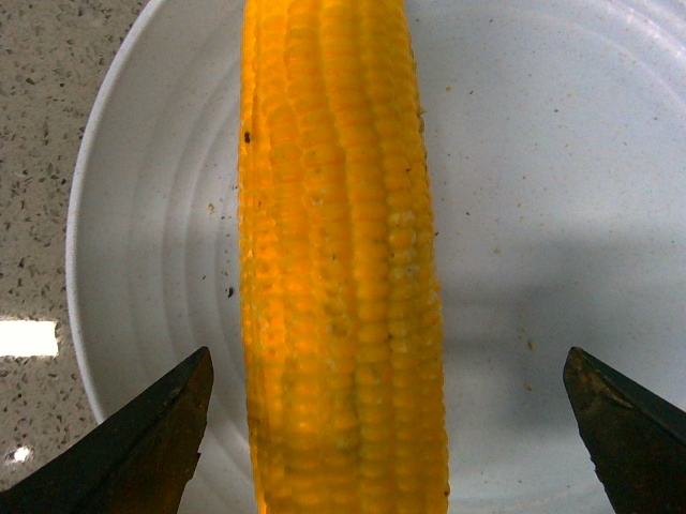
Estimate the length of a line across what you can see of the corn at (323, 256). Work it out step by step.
True size ≈ 4.3 cm
Opposite edges: (241, 260), (433, 252)
Size in pixels = √((433 − 241)² + (260 − 252)²) = 192 px
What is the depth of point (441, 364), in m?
0.097
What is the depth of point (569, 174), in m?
0.129
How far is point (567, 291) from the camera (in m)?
0.131
